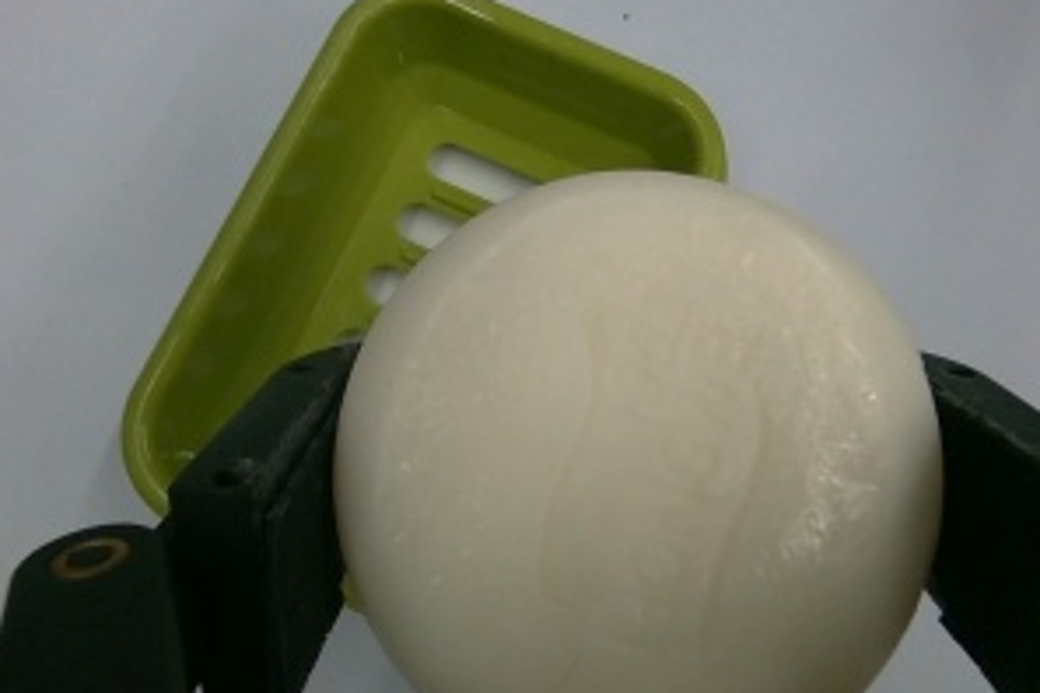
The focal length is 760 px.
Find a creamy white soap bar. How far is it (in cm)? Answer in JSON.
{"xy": [639, 439], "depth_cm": 7.2}
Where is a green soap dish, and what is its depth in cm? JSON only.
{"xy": [456, 106], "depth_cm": 19.1}
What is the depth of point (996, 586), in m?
0.075
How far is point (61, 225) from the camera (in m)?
0.193
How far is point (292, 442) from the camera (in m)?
0.073
